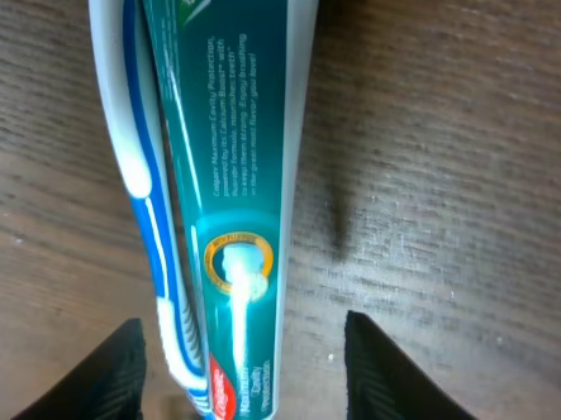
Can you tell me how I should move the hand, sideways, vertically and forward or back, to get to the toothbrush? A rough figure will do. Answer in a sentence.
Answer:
To touch the toothbrush, the robot must shift its gripper 20 mm left, 60 mm up and 8 mm forward.
